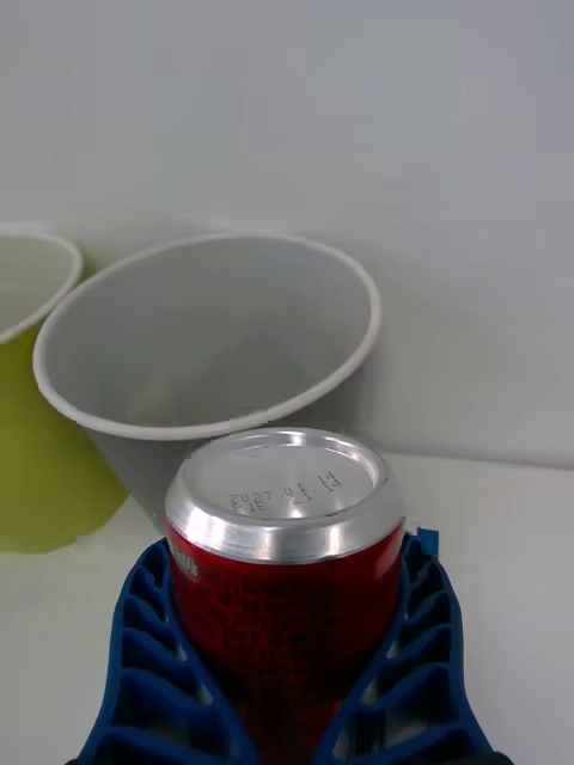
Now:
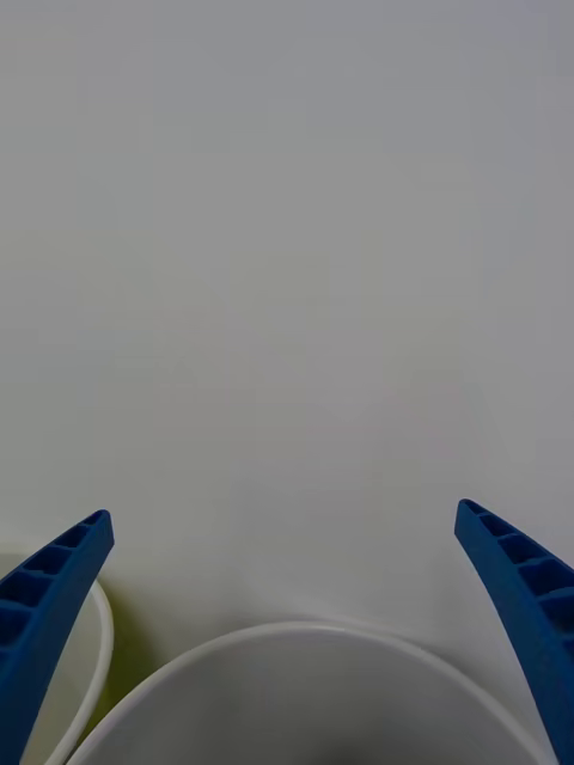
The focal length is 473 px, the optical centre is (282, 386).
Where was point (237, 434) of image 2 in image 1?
[132, 70]
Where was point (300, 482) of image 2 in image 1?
[185, 105]
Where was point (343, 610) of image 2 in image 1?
[237, 216]
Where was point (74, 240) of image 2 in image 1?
out of view
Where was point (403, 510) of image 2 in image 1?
[258, 113]
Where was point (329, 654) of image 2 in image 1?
[231, 251]
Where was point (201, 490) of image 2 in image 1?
[118, 132]
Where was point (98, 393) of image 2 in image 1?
[16, 53]
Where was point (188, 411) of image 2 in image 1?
[91, 56]
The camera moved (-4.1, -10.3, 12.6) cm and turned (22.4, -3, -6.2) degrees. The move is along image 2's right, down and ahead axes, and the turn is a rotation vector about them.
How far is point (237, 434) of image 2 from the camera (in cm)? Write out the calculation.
In image 1: (132, 70)
Lens distortion: too large to triangulate
Depth by eye ~ 22.7 cm
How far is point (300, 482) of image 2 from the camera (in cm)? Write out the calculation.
In image 1: (185, 105)
Lens distortion: small
Without the rotation = (185, 105) rotated by (-22.4, 3, 6.2) degrees = (239, 312)
Parallax in y = 312 - 482 = -170 px
Pixels from centre = 312 - 386 = -74 px
Depth = (focal length * move down - pixels from centre * move ahead) / parallax = (473 * (-10.3) - (-74) * 12.6) / (-170) = (-4871.9 - (-932.4)) / (-170) = -3939.5 / (-170) = 23.2 cm
